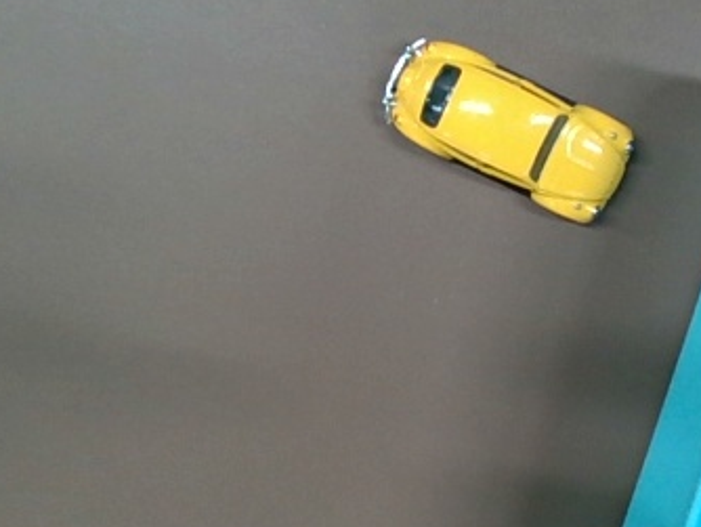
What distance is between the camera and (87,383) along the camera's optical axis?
414 mm

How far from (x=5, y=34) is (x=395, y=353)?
22.9cm

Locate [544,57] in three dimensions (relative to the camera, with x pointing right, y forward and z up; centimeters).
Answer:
(8.7, 36.0, 9.1)

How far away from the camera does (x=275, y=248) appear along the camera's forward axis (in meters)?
0.390

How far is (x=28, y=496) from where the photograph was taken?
429 millimetres

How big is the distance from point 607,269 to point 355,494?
16.6cm

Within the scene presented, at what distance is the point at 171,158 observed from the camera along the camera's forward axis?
0.391 meters

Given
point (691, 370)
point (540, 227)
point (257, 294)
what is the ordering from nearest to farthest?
1. point (691, 370)
2. point (540, 227)
3. point (257, 294)

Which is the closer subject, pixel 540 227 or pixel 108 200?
pixel 540 227

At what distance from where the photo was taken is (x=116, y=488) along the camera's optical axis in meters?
0.421

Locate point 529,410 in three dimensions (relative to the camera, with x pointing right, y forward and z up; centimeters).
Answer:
(8.7, 38.4, -7.1)

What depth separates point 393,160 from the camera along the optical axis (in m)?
0.377

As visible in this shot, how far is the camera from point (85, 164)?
0.397 m

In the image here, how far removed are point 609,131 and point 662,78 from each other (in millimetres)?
41

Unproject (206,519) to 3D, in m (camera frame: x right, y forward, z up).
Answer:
(-0.073, 0.417, -0.131)

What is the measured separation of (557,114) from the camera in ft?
1.097

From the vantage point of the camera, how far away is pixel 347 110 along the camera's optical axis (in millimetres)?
376

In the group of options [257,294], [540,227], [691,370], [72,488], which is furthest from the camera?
[72,488]

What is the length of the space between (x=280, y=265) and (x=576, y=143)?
148 millimetres

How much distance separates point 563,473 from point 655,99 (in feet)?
0.598

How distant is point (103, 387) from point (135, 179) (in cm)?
10.4

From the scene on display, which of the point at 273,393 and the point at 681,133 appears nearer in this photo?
the point at 681,133
